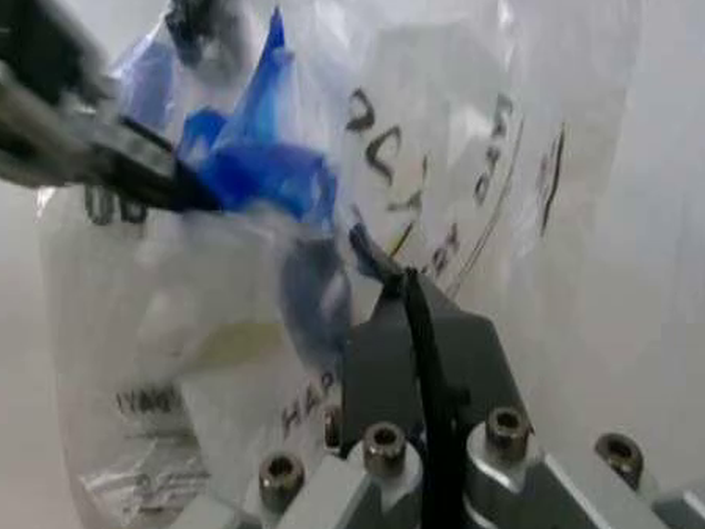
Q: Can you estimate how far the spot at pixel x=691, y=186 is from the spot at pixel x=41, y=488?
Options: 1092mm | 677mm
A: 677mm
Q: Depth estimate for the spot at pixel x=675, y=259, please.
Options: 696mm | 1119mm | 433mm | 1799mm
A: 433mm
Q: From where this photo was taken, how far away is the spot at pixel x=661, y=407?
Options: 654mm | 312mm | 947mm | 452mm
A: 452mm
